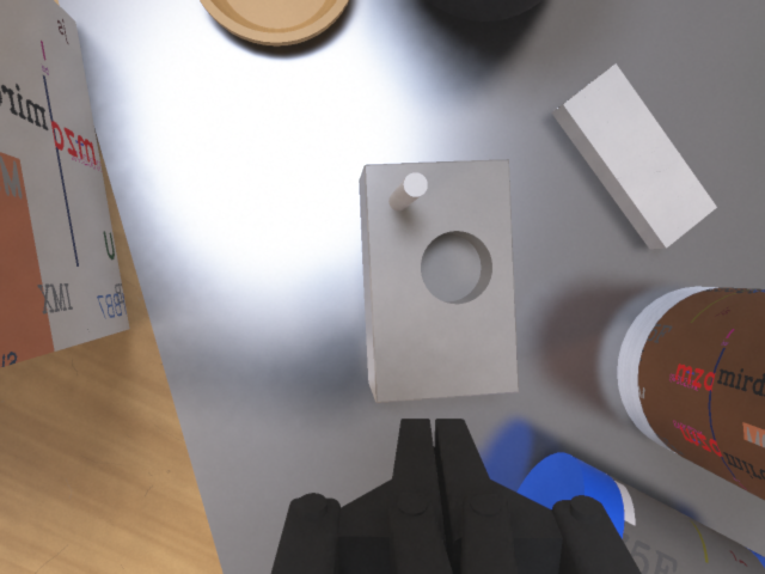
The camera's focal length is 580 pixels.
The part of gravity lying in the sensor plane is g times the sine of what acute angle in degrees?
6
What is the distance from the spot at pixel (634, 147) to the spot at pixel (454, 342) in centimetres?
10.1
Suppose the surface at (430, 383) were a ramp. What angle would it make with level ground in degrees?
0
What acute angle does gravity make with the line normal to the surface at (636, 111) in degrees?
0
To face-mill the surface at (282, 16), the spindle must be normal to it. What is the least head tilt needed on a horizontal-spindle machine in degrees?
90
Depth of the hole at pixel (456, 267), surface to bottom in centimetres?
1.4
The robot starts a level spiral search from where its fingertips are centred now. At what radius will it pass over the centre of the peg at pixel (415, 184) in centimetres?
6.1
